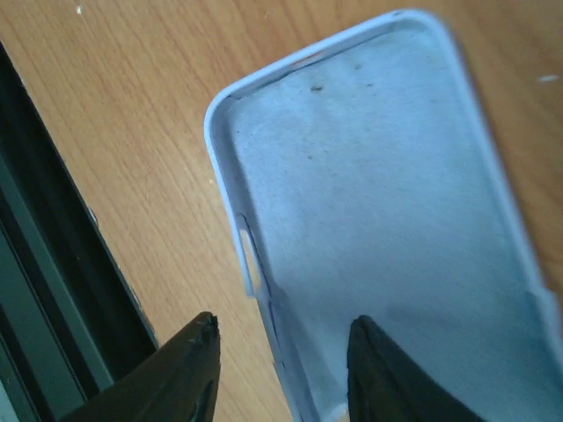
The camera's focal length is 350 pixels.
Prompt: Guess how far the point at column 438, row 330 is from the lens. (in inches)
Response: around 4.1 in

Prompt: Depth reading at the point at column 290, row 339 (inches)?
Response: around 4.6 in

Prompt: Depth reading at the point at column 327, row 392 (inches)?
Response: around 4.5 in

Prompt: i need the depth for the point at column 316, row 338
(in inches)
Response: around 4.5 in

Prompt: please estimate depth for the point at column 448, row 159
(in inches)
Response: around 3.9 in

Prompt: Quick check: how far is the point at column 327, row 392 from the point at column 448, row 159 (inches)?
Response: around 3.3 in

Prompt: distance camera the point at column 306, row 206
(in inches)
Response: around 4.4 in

